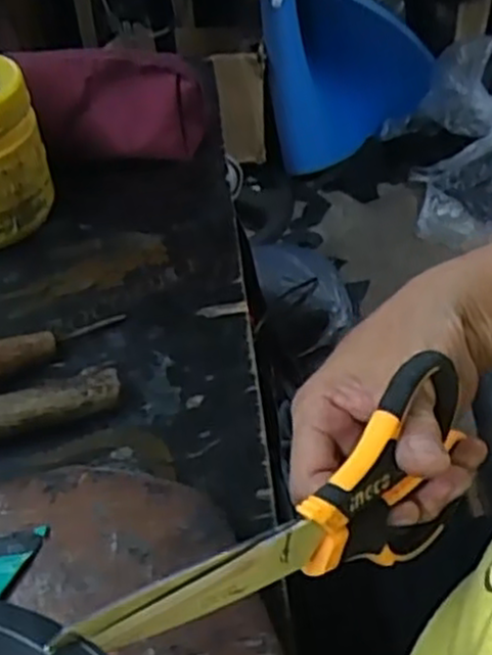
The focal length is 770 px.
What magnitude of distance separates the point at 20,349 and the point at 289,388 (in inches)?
20.58

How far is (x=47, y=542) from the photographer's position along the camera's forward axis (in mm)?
333

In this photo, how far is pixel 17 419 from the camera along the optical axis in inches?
15.25

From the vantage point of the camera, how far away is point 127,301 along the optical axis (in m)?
0.471

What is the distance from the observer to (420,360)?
0.961 feet

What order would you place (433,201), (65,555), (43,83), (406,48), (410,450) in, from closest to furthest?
(410,450), (65,555), (43,83), (433,201), (406,48)

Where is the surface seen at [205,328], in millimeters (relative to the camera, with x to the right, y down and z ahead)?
(-24, 1, 449)

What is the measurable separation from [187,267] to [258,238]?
1170mm

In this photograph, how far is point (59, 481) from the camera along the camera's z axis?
0.357 m

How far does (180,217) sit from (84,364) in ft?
0.468

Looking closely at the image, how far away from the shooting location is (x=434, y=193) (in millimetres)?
1665

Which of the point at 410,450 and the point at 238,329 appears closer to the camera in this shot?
the point at 410,450

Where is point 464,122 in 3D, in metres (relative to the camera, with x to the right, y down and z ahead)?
(0.465, -0.437, 1.652)

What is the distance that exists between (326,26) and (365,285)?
64.7 centimetres

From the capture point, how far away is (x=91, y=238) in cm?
52.3

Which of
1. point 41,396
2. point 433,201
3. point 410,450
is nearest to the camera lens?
point 410,450

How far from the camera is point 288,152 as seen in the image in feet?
6.026

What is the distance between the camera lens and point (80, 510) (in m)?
0.346

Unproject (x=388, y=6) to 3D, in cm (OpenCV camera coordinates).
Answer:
(33.4, -75.5, 183.2)

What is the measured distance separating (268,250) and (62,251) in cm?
84.7

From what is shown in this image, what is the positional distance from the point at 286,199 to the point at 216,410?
1.398 metres

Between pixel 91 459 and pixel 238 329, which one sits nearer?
pixel 91 459

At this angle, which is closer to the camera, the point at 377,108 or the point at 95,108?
the point at 95,108
